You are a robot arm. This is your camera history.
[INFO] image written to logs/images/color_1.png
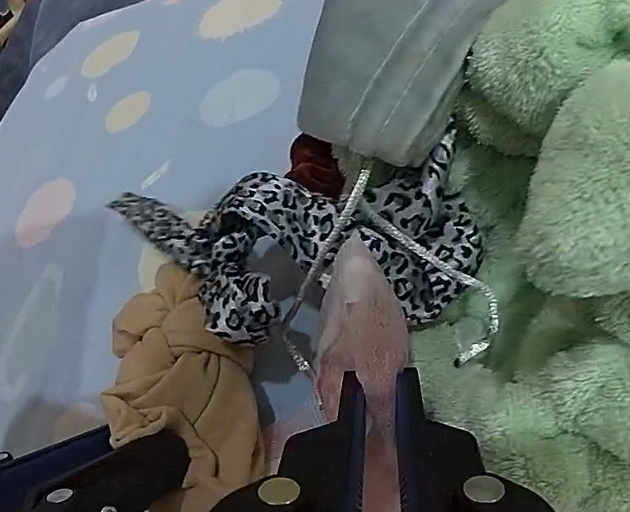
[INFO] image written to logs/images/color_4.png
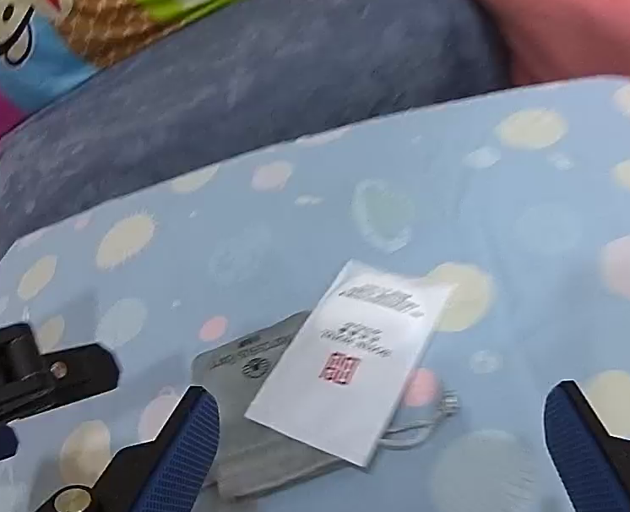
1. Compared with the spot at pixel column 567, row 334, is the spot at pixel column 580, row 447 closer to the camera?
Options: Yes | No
Yes
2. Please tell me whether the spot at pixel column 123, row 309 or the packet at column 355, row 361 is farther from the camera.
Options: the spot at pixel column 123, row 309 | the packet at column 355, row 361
the spot at pixel column 123, row 309
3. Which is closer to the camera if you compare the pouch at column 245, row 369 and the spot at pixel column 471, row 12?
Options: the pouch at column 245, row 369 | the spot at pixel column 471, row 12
the pouch at column 245, row 369
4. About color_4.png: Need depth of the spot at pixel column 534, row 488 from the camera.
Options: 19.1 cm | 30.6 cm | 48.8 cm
19.1 cm
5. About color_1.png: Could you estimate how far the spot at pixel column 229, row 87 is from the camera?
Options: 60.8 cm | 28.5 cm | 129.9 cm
28.5 cm
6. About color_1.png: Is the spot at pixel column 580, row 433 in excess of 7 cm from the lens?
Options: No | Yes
Yes
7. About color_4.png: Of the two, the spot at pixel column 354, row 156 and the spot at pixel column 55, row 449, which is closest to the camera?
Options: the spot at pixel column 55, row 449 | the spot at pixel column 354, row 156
the spot at pixel column 55, row 449
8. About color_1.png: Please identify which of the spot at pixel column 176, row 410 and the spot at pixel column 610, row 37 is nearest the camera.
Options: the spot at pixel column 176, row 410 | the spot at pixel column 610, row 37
the spot at pixel column 610, row 37
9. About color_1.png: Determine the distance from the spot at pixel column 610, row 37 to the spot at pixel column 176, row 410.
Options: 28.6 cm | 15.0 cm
15.0 cm
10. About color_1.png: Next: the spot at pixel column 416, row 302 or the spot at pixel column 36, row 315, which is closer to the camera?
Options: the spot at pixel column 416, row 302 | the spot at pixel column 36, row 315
the spot at pixel column 416, row 302
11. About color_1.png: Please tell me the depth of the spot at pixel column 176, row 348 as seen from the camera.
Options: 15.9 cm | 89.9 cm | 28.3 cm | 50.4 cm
15.9 cm
